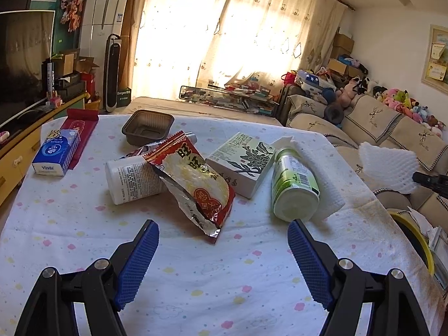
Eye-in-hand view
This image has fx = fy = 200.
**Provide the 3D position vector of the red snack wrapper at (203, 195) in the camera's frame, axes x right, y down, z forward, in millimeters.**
(-18, 23, 204)

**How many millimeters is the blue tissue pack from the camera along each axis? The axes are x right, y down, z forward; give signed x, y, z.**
(-221, -19, 194)

